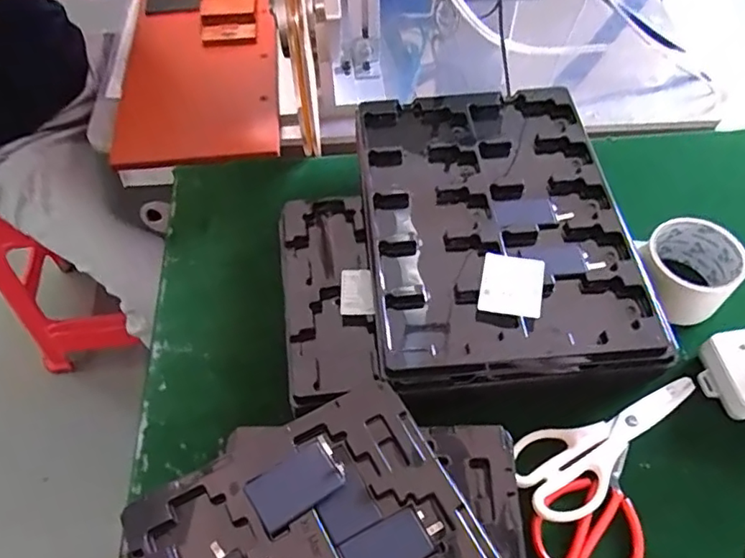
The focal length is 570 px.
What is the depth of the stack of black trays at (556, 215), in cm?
55.6
